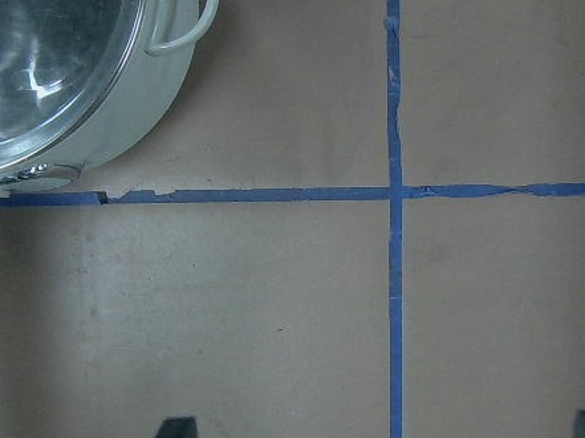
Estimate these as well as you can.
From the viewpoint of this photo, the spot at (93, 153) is 41 centimetres away.
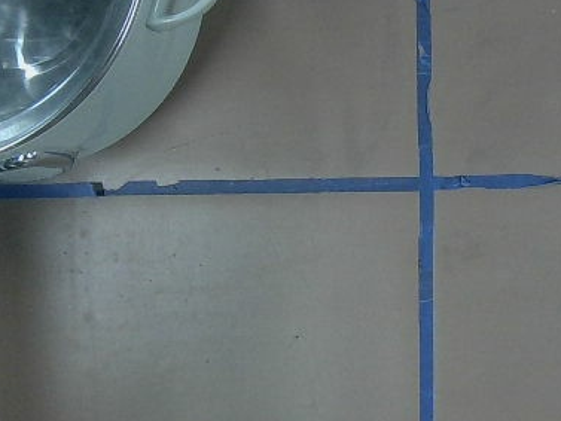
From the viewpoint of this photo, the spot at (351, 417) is 50 centimetres away.
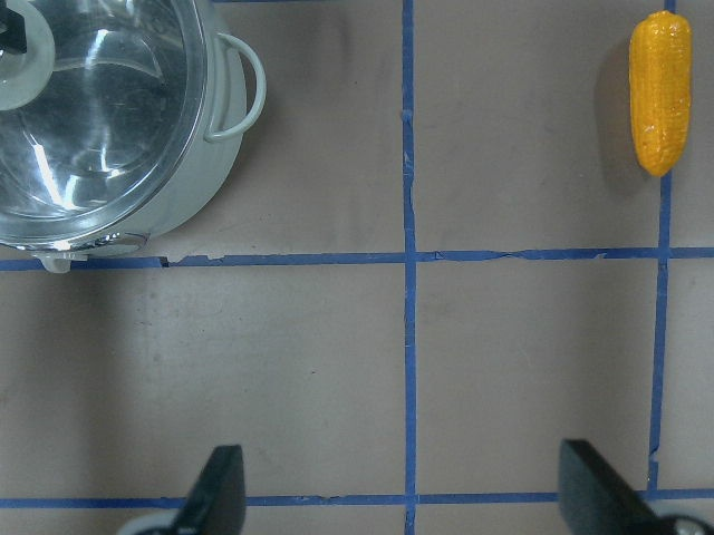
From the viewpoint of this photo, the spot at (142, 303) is 49 centimetres away.
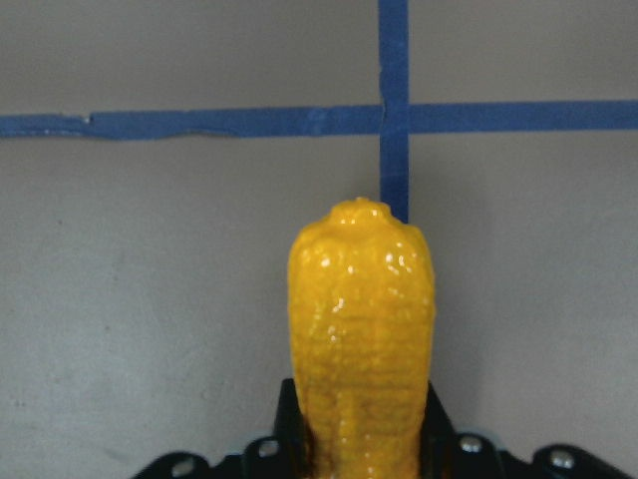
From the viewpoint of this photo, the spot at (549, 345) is 16 centimetres away.
